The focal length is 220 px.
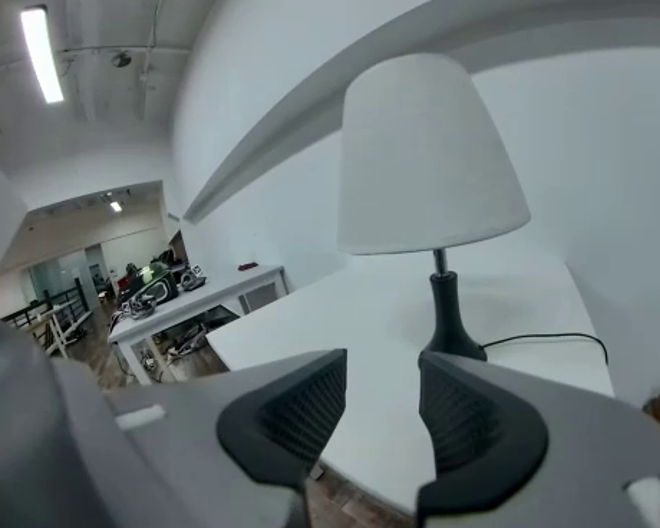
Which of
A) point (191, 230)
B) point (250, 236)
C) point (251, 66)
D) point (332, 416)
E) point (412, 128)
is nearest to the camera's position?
point (332, 416)

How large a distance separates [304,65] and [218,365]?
2121 mm

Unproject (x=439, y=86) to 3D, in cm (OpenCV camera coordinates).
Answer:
(8.1, -14.4, 12.6)

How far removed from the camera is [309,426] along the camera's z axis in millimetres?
88

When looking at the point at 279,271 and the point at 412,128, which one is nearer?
the point at 412,128

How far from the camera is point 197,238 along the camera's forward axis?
287.4 cm

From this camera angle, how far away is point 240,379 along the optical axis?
0.08m

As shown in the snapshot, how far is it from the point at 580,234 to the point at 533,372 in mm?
418

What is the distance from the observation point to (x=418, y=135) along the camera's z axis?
0.14 meters

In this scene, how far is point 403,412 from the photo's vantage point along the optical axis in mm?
214

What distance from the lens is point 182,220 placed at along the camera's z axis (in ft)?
9.89

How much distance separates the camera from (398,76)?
0.13m

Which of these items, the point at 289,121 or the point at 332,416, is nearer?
the point at 332,416

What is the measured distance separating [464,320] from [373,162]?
32.3cm

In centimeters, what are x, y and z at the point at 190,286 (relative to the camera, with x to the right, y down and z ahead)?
(-92.4, 15.3, 137.6)

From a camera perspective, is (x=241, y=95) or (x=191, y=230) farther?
(x=191, y=230)

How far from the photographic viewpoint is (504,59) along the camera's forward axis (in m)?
0.28

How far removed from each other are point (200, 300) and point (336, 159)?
938mm

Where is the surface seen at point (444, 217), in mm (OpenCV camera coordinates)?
(78, -32, 133)

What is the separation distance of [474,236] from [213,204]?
2.35m

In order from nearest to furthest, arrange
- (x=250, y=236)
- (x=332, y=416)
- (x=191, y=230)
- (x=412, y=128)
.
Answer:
(x=332, y=416)
(x=412, y=128)
(x=250, y=236)
(x=191, y=230)

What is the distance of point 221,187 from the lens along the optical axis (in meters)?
1.76

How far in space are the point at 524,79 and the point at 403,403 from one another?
0.71 m
